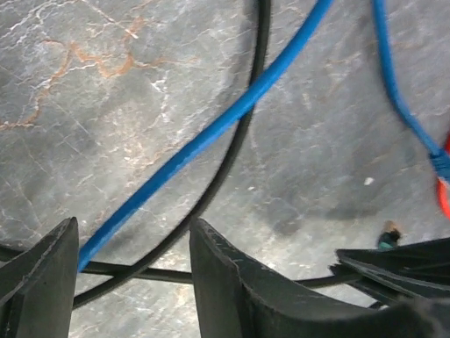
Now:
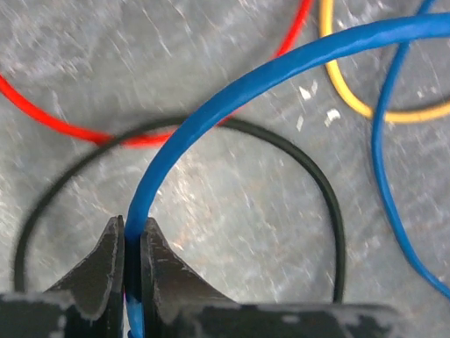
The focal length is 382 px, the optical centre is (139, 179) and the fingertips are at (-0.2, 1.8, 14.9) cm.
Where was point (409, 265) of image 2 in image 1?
[385, 94]
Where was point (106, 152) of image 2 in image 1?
out of view
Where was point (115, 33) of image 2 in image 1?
out of view
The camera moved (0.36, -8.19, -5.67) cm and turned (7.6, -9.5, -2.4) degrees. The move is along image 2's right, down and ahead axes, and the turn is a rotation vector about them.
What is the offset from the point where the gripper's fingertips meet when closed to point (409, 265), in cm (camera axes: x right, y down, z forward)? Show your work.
Same point in image 1: (385, 94)
Lens distortion: small
Corrected for the turn = (385, 94) rotated by (-7.6, 9.5, 2.4) degrees = (483, 151)
Shift in y = 151 - 265 = -114 px
Pixels from centre = 151 - 179 = -28 px
Depth = (focal length · move down - pixels from centre · move ahead) / shift = (382 · (-8.19) - (-28) · (-5.67)) / (-114) = (-3128.58 - 158.76) / (-114) = -3287.34 / (-114) = 28.8 cm
Right of the camera ≈ 20.6 cm
Down from the camera ≈ 6.6 cm
From the fingertips = (right, down, depth) - fingertips = (20.6, 6.6, 28.8) - (-0.2, 1.8, 14.9) = (20.8, 4.8, 13.9) cm
Between the fingers? no
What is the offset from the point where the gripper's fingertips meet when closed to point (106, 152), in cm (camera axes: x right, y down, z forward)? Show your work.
Same point in image 1: out of view, so can't triangulate
Estimated depth ≈ 20.4 cm
Right of the camera = (x - centre x) · depth / focal length = (106 - 139) · 20.4 / 382 = -1.8 cm
Down from the camera = (y - centre y) · depth / focal length = (152 - 179) · 20.4 / 382 = -1.4 cm
From the fingertips = (right, down, depth) - fingertips = (-1.8, -1.4, 20.4) - (-0.2, 1.8, 14.9) = (-1.6, -3.2, 5.5) cm
Between the fingers? no
